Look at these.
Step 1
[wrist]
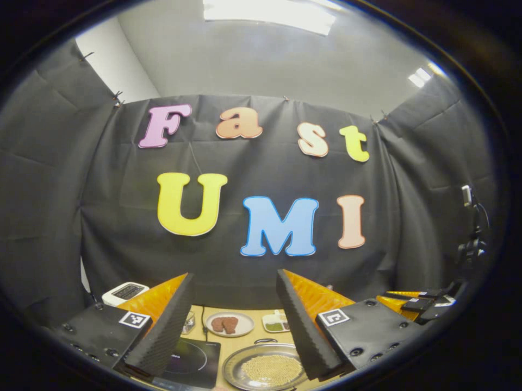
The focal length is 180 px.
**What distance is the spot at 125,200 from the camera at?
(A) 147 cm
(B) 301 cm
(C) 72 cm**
C

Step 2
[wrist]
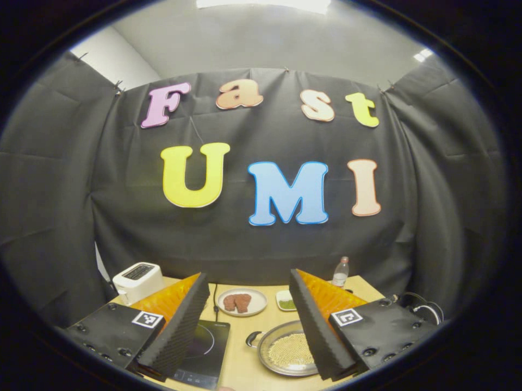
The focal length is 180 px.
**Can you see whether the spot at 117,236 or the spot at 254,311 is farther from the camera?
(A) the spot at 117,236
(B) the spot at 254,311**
A

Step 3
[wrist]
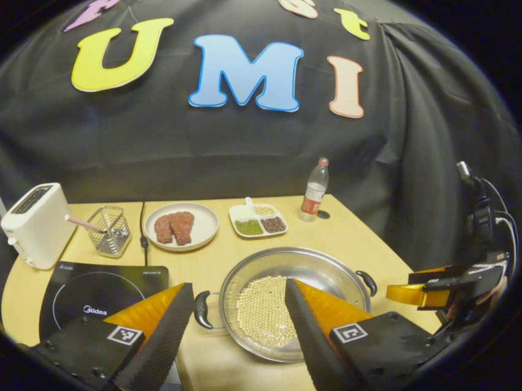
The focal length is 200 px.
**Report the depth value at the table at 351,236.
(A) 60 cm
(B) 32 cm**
A

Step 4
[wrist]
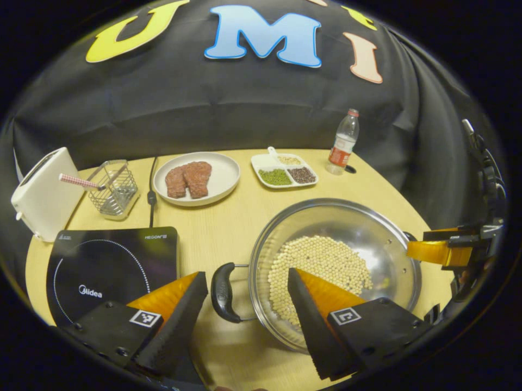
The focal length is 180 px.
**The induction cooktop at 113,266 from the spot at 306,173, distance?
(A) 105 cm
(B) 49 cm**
B

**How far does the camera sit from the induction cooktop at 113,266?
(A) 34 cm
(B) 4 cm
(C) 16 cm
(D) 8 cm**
C

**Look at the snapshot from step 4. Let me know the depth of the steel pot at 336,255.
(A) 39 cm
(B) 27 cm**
B

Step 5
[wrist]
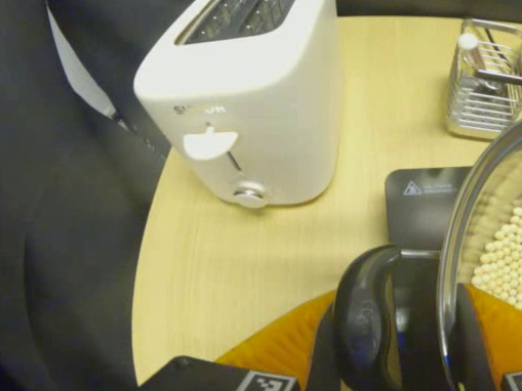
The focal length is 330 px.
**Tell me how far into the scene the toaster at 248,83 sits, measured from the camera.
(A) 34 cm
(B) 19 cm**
B

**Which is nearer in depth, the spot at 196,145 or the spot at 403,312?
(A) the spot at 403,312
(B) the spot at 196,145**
A

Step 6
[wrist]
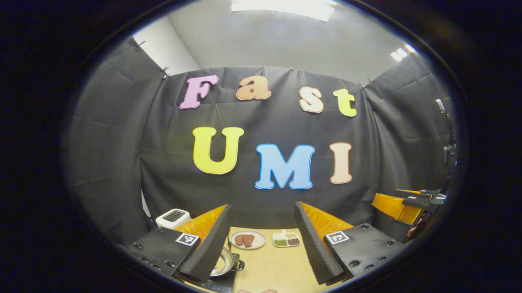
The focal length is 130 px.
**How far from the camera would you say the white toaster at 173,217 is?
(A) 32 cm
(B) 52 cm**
B

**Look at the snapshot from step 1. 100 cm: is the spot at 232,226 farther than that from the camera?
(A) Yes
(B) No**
B

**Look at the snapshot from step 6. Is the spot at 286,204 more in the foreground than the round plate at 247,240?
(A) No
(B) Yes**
A

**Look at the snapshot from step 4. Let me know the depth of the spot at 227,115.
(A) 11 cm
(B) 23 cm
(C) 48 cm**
C

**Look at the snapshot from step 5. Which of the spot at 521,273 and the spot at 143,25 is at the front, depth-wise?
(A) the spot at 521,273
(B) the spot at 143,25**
A

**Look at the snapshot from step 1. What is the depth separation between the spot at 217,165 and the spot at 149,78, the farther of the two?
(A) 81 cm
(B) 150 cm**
A

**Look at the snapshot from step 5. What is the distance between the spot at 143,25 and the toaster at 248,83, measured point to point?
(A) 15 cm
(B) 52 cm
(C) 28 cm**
B

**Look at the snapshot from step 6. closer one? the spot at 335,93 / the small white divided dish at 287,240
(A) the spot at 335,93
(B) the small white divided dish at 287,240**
B

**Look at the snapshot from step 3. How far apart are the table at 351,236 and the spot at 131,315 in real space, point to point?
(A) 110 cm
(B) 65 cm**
B

